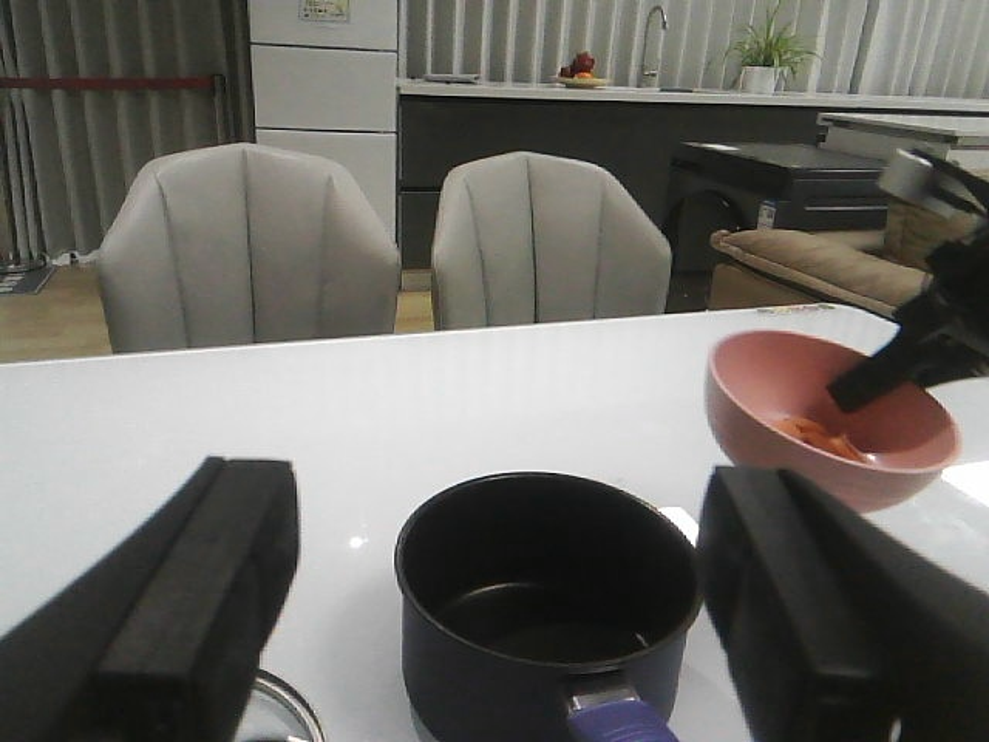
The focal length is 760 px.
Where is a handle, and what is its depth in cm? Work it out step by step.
Position in the image: (629, 719)
Endpoints: (567, 720), (665, 720)
Span in pixels = 665 - 567 = 98 px
True span: about 4.2 cm
Depth = focal length * true span / span in pixels = 760 * 4.2 / 98 = 32.6 cm
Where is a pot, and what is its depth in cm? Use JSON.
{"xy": [550, 595], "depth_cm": 50.4}
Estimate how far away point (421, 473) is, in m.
0.657
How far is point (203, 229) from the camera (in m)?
1.259
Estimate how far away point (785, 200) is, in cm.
196.8
